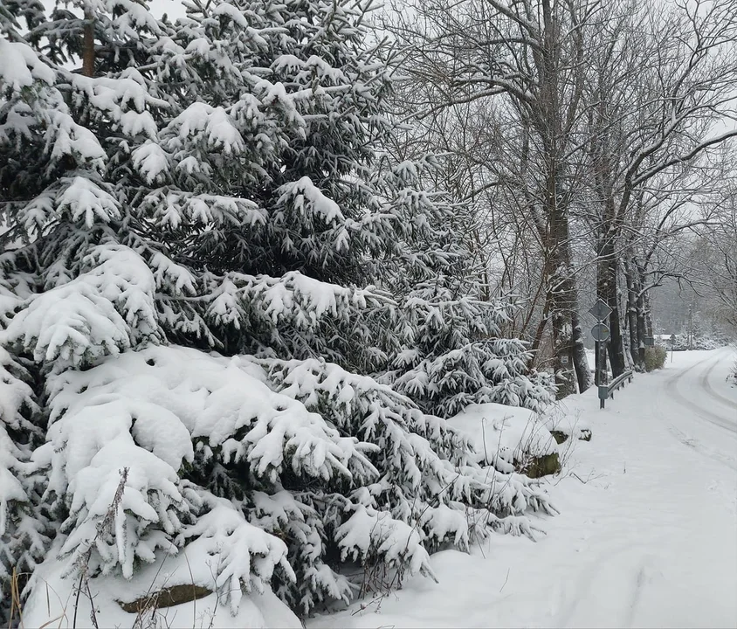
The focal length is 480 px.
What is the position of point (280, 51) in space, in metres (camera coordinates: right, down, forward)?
(-1.00, -2.99, 5.45)

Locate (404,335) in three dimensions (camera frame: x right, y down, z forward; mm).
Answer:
(425, 251, 5594)

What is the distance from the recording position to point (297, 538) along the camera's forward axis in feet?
11.6

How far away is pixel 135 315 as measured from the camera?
318 centimetres

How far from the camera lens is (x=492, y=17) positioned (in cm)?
1132

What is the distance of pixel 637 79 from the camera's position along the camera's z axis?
44.1ft

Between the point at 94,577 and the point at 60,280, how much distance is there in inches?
81.0

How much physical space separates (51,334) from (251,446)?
4.33 ft

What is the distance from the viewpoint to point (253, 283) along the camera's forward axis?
14.0 ft

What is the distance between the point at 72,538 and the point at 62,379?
1.08 m

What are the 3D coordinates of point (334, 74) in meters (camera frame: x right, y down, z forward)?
(-0.36, -2.52, 5.02)

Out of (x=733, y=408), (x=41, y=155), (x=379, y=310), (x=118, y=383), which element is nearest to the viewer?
(x=118, y=383)

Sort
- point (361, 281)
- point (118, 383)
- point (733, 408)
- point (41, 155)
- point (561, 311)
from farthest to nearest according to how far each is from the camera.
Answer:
point (733, 408) → point (561, 311) → point (361, 281) → point (41, 155) → point (118, 383)

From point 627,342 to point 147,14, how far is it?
108 feet

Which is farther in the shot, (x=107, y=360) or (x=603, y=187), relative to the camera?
(x=603, y=187)

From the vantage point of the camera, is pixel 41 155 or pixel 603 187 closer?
pixel 41 155

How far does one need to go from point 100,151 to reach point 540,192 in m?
9.19

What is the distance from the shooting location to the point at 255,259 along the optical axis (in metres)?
4.98

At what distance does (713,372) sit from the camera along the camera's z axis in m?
30.8

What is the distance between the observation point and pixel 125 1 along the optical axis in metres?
4.28

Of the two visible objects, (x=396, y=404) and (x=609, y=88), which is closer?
(x=396, y=404)

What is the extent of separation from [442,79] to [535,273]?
19.5ft

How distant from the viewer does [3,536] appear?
261 cm
